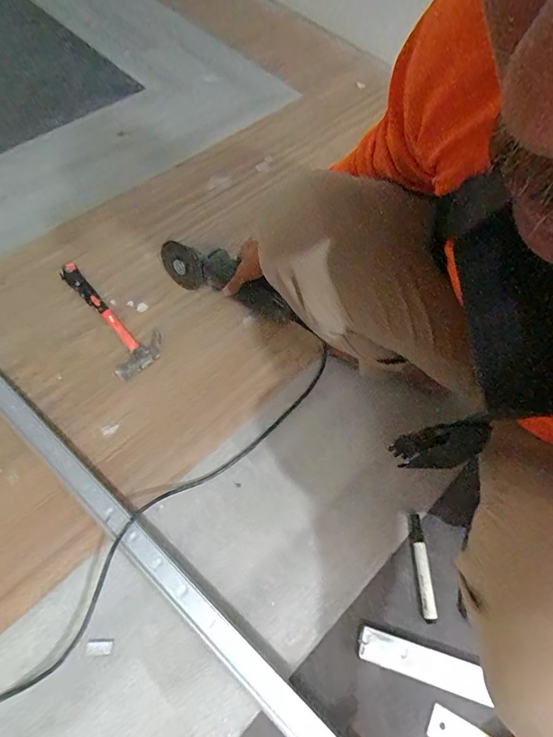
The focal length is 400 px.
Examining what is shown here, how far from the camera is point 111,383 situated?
2.333 feet

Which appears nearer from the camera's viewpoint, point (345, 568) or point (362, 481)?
point (345, 568)

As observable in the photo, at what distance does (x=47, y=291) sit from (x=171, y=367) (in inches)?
11.74

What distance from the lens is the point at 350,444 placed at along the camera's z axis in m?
0.665

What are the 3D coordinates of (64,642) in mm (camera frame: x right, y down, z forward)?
(-282, 366, 539)

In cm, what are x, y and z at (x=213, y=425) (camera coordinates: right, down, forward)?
(-10.7, 9.7, 68.0)

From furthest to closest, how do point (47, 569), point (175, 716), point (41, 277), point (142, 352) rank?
point (41, 277) > point (142, 352) > point (47, 569) > point (175, 716)

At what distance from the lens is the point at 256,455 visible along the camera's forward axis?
0.654m

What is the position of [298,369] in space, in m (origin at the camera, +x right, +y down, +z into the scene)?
(0.040, 0.002, 0.720)

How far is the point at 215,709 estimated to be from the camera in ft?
1.674

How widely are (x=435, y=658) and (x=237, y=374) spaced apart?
1.672ft

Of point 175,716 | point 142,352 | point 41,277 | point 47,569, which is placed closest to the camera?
point 175,716

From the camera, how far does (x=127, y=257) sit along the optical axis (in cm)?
84.7

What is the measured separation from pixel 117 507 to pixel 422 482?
466mm

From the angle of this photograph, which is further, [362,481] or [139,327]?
[139,327]

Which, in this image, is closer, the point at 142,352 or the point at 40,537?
the point at 40,537

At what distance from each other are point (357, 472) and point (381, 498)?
5.4 centimetres

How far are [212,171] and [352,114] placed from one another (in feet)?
1.488

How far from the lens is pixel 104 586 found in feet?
1.767

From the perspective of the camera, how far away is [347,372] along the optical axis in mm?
701

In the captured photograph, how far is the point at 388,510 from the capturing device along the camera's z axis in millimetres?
621

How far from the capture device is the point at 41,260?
0.798 metres

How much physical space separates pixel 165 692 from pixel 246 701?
106 millimetres
